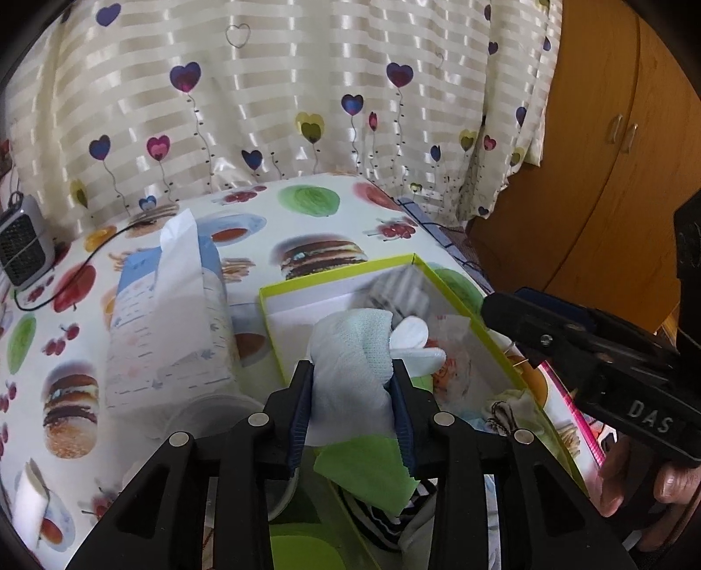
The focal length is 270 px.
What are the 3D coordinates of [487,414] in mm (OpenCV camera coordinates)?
(80, 68, 132)

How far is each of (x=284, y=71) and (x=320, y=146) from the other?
195 mm

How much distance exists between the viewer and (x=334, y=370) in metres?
0.100

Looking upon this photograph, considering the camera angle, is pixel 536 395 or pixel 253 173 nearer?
pixel 536 395

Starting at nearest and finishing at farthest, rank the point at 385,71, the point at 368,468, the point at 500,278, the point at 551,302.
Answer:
the point at 368,468 < the point at 551,302 < the point at 385,71 < the point at 500,278

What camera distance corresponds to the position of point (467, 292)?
0.275m

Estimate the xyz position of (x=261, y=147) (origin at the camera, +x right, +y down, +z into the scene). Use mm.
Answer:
(-176, -300, 460)

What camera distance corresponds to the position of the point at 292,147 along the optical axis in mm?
499

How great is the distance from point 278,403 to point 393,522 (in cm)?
9.6

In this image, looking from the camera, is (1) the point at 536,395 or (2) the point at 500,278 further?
(2) the point at 500,278

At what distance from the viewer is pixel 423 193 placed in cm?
73.5

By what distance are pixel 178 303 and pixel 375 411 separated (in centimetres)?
11.0

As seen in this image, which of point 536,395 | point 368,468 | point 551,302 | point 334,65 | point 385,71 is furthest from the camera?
point 385,71

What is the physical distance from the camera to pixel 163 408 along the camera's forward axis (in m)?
0.106

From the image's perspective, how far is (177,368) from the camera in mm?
113

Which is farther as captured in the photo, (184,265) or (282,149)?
(282,149)

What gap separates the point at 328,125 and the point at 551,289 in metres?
0.829

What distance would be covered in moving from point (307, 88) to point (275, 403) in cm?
55.5

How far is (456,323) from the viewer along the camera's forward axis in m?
0.205

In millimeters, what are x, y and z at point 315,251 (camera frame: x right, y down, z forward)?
(-38, -52, 294)

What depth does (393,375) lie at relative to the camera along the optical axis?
0.340ft

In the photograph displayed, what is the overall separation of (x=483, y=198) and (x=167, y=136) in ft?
2.897

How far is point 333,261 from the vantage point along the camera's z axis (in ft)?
0.939
